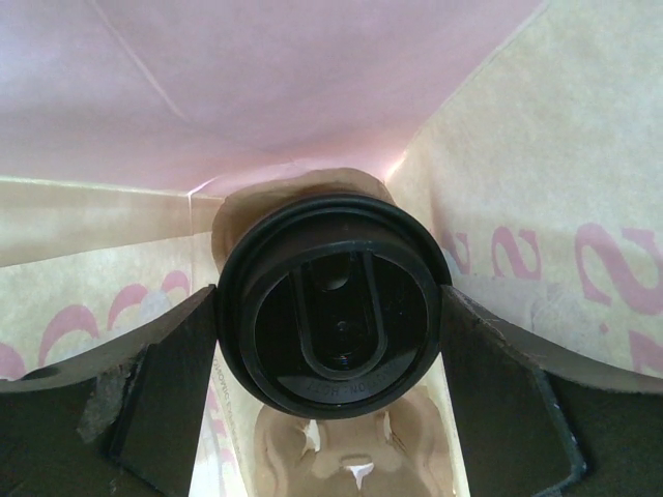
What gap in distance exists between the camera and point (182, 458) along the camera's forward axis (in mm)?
111

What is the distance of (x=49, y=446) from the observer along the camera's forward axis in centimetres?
6.0

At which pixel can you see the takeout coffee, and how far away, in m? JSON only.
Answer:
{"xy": [337, 312], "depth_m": 0.147}

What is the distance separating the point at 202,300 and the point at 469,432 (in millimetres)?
91

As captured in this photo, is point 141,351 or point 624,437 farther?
point 141,351

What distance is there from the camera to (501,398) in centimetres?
9.6

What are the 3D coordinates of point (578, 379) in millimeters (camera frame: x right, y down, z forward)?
(42, 22, 69)

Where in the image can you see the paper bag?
(518, 155)

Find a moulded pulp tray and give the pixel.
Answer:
(347,467)

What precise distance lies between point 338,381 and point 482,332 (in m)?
0.070

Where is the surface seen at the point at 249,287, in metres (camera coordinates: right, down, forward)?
(-0.028, 0.012, 0.132)

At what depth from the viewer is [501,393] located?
9.5 centimetres

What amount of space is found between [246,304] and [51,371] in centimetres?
6.0

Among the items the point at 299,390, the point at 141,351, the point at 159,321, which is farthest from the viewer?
the point at 299,390

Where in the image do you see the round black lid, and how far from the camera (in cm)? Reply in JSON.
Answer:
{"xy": [342, 233], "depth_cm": 13.2}

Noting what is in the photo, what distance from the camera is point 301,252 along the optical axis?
128 millimetres

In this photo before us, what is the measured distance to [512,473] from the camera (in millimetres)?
91

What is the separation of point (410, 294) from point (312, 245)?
0.042 metres

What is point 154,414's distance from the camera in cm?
9.4

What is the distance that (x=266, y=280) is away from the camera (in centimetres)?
12.9

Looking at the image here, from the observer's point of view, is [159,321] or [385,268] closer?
[159,321]
